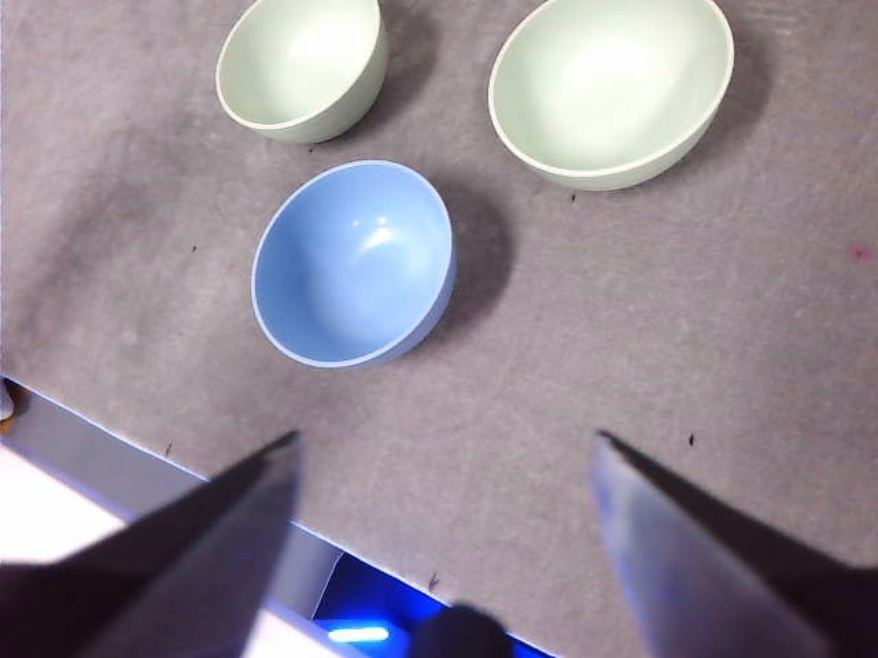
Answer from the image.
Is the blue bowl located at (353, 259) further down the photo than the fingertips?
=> No.
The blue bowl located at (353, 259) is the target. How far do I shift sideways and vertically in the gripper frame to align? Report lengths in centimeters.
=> 6.8 centimeters to the left; 4.2 centimeters down.
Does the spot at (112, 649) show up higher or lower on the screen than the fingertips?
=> Lower.
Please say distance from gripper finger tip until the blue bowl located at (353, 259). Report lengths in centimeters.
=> Approximately 32.1 centimeters.
